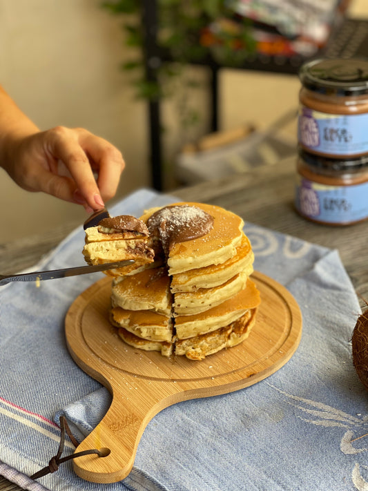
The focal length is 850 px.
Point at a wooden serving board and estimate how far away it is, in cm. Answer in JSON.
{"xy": [163, 373], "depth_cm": 68.0}
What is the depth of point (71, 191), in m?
0.821
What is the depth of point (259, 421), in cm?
64.4
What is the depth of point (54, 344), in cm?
72.6
